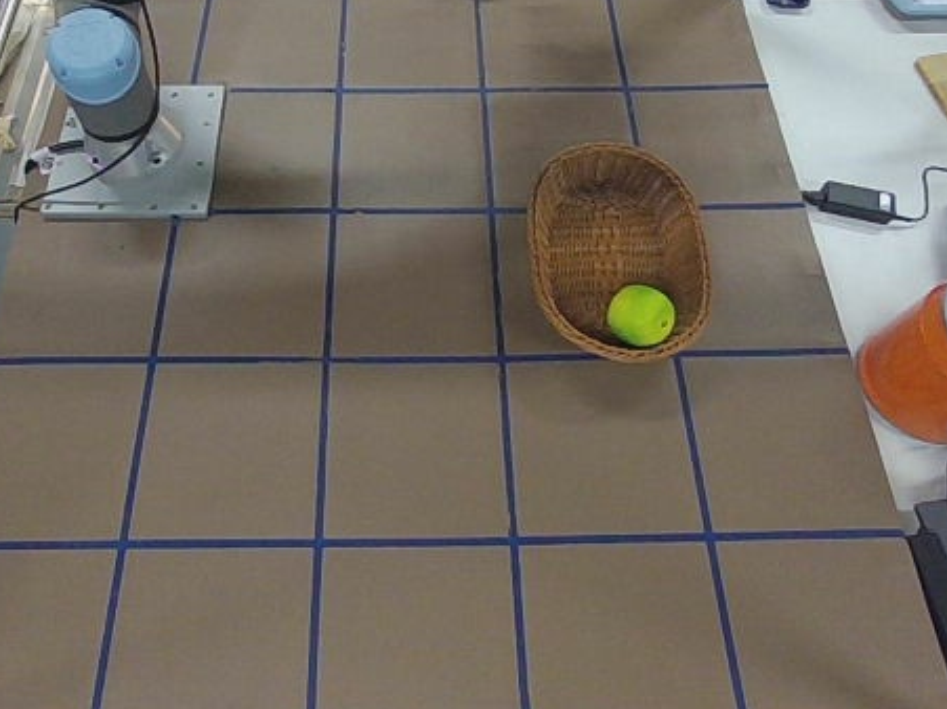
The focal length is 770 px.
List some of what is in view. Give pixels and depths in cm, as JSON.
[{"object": "green apple", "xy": [641, 315], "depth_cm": 98.9}, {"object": "black power adapter", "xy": [843, 200], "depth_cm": 125.3}]
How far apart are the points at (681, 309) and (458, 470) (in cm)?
36.9
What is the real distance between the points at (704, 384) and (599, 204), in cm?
29.9
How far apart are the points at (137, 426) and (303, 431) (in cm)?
21.9
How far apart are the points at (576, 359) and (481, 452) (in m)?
0.18
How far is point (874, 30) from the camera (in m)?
1.46
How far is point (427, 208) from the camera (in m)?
1.19
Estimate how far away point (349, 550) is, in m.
0.94
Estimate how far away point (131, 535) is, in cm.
95.2
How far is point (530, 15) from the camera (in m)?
1.39
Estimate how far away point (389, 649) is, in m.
0.89
